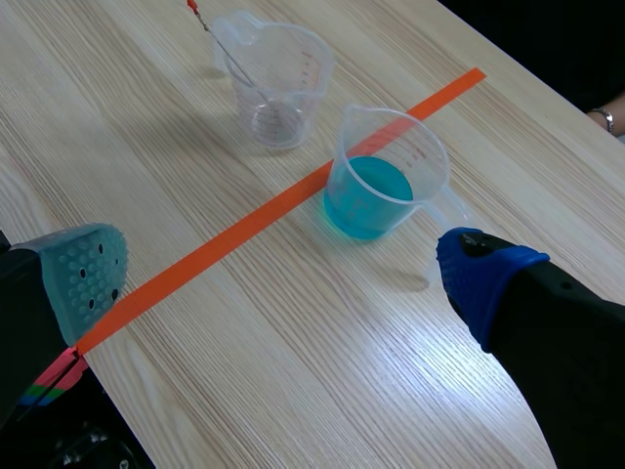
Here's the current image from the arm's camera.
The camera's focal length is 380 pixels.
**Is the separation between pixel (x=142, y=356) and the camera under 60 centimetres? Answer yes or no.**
yes

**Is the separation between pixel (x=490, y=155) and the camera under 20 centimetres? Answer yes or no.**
no

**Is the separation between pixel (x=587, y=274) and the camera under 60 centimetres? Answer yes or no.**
yes

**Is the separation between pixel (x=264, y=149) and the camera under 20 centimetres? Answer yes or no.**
no

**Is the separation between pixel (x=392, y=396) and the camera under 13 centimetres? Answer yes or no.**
no

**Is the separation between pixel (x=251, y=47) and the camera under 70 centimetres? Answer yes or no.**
yes

